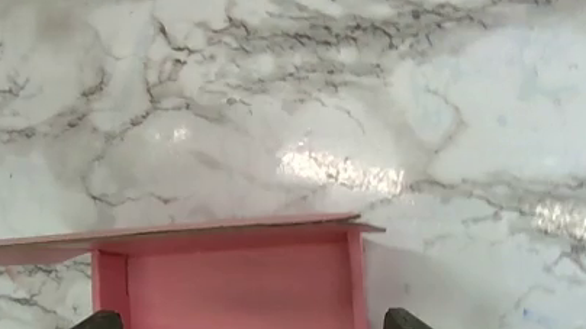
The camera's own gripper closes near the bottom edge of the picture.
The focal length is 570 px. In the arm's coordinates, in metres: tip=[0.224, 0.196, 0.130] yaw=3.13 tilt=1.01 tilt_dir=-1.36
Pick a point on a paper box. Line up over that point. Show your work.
Paper box: pixel (245, 322)
Spot straight below the gripper: (345, 313)
Offset right in the picture ≈ -0.049 m
Offset up in the picture ≈ -0.004 m
Picture right, in the arm's axes = (cos(yaw), sin(yaw)) = (cos(3.13), sin(3.13)) = (-1.000, 0.012)
Picture up, in the arm's axes = (-sin(yaw), cos(yaw)) = (-0.012, -1.000)
Move = offset right × picture right + offset up × picture up = -0.049 × (-1.000, 0.012) + (-0.004) × (-0.012, -1.000) = (0.049, 0.003) m
Target = tip + move = (0.224, 0.196) + (0.049, 0.003) = (0.273, 0.199) m
Distance to move = √(0.049² + 0.003²) = 0.049 m
Lined up to begin with (within 0.02 m)? 0.049 ≥ 0.02, so no
